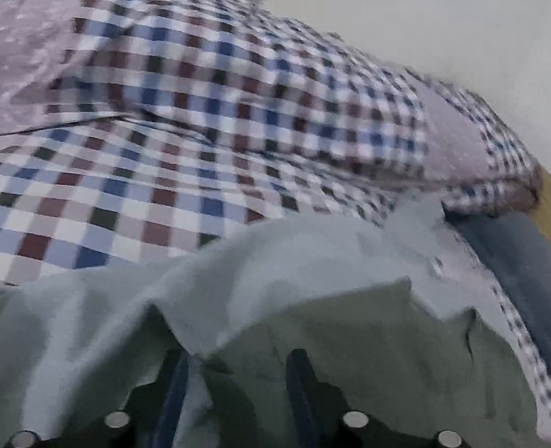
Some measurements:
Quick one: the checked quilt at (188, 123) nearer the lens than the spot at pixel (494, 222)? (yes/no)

yes

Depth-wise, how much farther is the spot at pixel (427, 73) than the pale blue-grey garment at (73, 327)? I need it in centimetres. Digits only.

87.1

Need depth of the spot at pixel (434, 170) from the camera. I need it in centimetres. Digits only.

62.7

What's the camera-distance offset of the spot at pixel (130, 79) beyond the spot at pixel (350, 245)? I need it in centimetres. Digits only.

9.1

